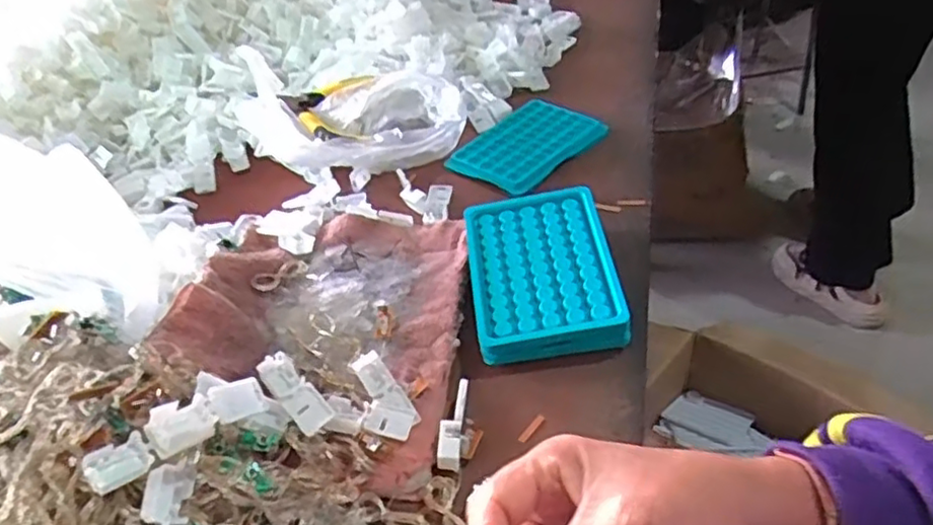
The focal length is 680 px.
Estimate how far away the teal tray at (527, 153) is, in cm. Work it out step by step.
Edge pixels: (444, 165), (608, 128)
Physical size ≈ 15.4 cm
Size in the image = sqrt((608 - 444)^2 + (165 - 128)^2) = 168 px
Depth = focal length * physical size / size in the image = 680 * 15.4 / 168 = 62.3 cm
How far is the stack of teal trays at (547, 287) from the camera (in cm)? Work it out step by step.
Edge pixels: (534, 194), (558, 357)
Physical size ≈ 11.5 cm
Size in the image = sqrt((558 - 534)^2 + (357 - 194)^2) = 165 px
Depth = focal length * physical size / size in the image = 680 * 11.5 / 165 = 47.4 cm
